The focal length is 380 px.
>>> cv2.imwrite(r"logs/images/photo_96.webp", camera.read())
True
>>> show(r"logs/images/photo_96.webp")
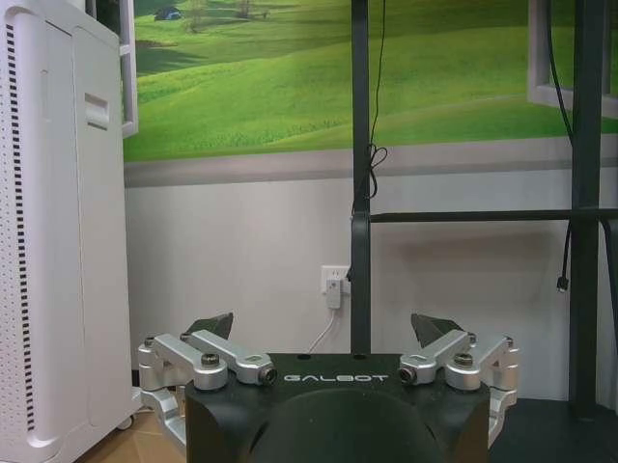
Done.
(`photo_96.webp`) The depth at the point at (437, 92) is 1035 mm.
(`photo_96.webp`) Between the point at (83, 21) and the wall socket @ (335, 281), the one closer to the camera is the point at (83, 21).
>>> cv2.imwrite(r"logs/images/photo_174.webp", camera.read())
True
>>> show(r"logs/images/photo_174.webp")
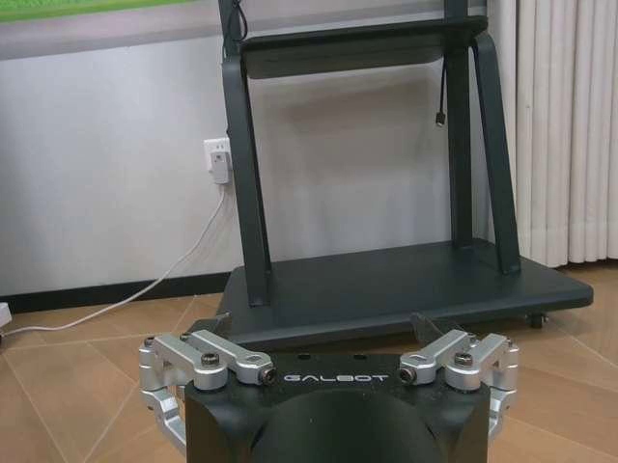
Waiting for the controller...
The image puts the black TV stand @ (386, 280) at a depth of 829 mm.
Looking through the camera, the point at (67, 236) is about 1074 mm away.
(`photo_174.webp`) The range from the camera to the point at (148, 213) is 1064 mm.
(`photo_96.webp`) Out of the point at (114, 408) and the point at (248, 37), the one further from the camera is the point at (248, 37).
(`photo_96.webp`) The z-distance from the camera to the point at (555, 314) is 1002 mm.
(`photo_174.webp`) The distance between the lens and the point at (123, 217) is 1066 mm.
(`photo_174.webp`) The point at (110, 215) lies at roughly 1063 mm from the camera.
